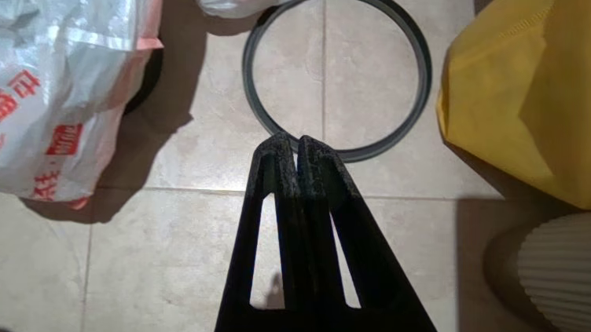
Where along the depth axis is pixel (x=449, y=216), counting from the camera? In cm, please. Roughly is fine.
69cm
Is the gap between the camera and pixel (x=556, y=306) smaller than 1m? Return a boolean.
true
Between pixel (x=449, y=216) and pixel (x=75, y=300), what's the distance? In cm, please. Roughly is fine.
50cm
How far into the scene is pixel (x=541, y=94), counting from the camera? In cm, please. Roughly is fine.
55cm
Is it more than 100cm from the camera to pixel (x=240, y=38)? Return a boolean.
false
